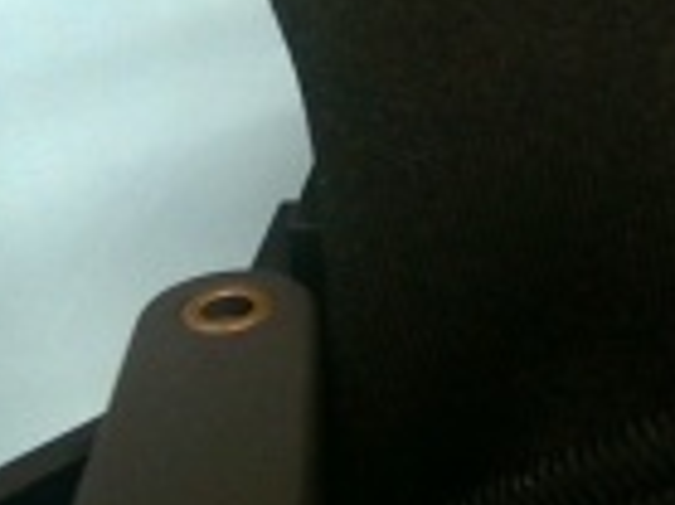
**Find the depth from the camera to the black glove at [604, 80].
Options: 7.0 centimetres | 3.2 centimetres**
7.0 centimetres

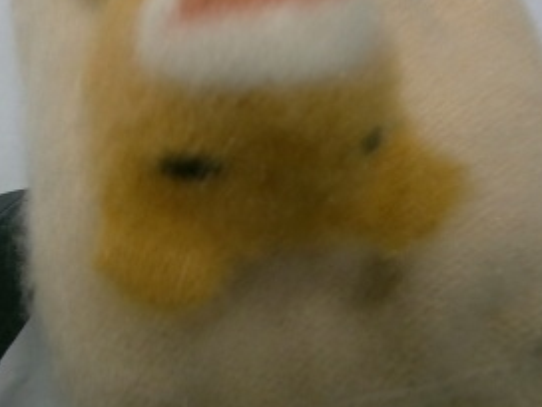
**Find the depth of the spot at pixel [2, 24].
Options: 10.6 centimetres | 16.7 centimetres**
10.6 centimetres

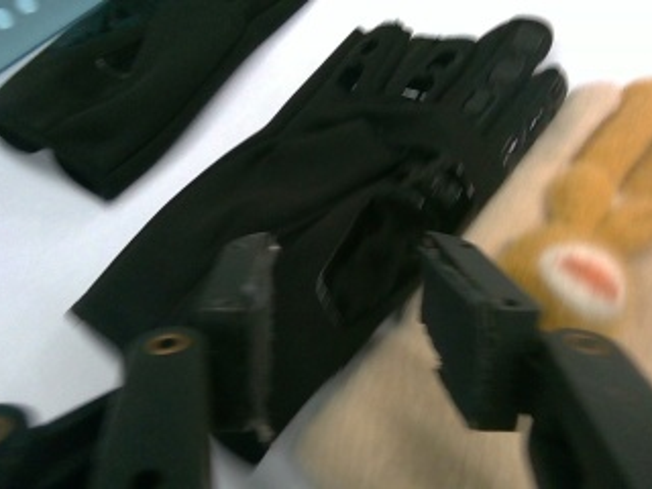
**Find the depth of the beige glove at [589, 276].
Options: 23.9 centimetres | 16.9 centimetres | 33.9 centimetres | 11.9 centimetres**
11.9 centimetres

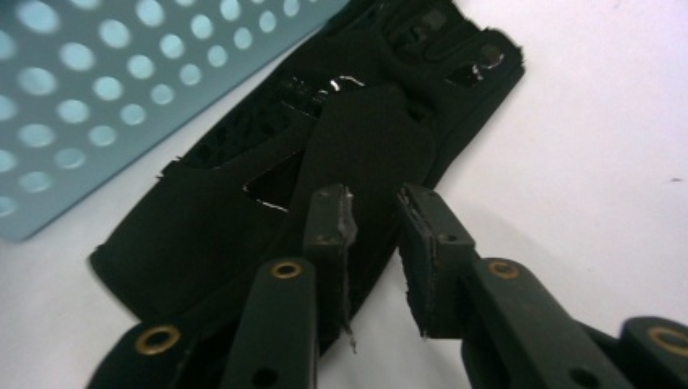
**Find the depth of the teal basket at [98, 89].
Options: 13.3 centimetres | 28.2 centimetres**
13.3 centimetres

